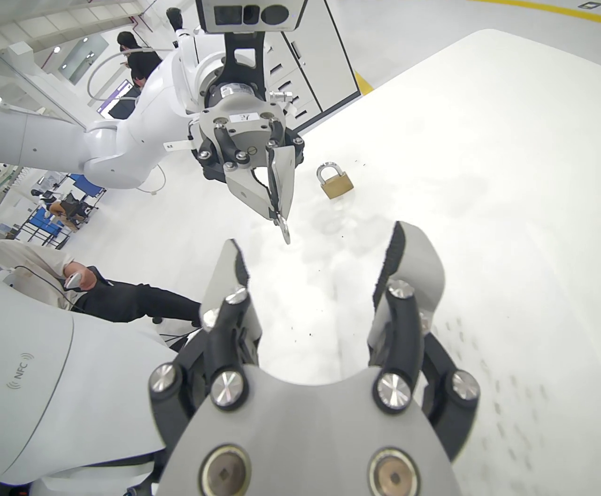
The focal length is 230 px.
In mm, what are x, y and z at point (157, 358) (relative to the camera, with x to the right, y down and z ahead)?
(-257, 210, 360)

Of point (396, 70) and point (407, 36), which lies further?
point (407, 36)

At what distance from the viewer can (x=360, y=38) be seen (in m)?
2.755

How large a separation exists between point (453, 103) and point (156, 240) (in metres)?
2.838

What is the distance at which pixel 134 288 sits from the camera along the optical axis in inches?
43.61

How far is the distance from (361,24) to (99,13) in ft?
16.331

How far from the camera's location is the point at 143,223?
2952 millimetres

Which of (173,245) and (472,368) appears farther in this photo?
(173,245)

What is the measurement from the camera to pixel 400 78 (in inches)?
18.91

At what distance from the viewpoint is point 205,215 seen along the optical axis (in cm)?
217.7

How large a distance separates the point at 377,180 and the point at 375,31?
11.364 feet

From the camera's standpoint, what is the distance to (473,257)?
21.8 cm

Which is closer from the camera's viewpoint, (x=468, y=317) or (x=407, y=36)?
(x=468, y=317)

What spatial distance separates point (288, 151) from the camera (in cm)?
16.2

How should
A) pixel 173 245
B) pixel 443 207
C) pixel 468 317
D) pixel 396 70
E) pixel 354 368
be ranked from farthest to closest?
pixel 173 245, pixel 396 70, pixel 443 207, pixel 354 368, pixel 468 317

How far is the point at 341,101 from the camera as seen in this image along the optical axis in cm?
198.7

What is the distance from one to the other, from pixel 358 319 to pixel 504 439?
0.141 metres

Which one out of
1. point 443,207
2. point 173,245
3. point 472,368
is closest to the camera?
point 472,368

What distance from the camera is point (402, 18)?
2.534m

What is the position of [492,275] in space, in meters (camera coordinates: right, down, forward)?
(0.169, 0.037, 0.201)

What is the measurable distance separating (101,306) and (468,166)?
1393mm

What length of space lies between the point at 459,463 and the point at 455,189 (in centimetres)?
26.2

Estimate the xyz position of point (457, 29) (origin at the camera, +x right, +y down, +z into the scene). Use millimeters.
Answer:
(1307, -1823, 1843)
